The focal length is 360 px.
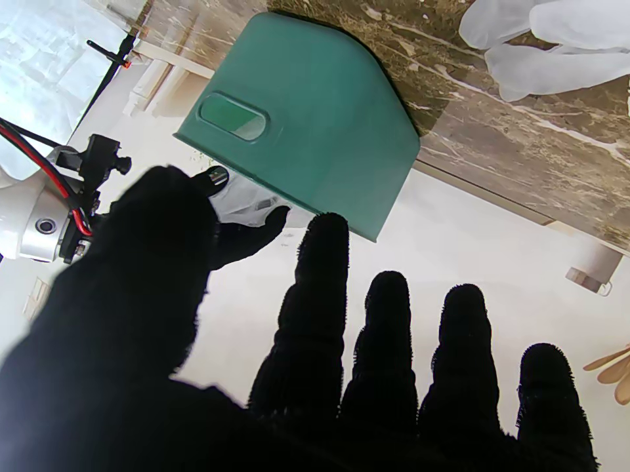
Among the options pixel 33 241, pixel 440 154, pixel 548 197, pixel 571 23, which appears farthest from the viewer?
pixel 440 154

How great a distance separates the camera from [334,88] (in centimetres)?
29.6

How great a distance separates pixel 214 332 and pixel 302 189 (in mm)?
557

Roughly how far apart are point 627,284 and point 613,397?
0.159 metres

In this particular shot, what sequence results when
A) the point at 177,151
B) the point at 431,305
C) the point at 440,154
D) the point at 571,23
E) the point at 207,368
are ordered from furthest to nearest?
the point at 177,151
the point at 207,368
the point at 431,305
the point at 440,154
the point at 571,23

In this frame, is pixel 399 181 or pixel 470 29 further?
pixel 399 181

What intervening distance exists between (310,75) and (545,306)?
0.474 meters

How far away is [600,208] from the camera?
33.8 centimetres

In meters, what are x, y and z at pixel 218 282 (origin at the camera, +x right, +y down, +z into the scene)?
(-0.202, 0.100, 0.797)

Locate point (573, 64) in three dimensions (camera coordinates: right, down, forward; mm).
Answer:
(132, -88, 169)

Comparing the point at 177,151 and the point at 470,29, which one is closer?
the point at 470,29

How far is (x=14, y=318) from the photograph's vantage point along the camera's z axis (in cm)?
98.2

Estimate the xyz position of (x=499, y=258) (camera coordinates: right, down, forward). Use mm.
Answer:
(300, 37, 552)

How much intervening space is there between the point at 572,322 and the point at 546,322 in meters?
0.034

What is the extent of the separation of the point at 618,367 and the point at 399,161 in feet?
1.371

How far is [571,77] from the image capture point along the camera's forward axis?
0.587 feet

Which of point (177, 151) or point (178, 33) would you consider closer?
point (178, 33)

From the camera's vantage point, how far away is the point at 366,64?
0.306 meters

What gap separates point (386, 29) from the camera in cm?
26.2

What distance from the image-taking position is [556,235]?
51.9 centimetres

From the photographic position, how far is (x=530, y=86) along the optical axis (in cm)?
20.4

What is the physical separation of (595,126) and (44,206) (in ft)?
1.369

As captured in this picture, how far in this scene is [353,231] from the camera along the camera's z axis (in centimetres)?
40.9
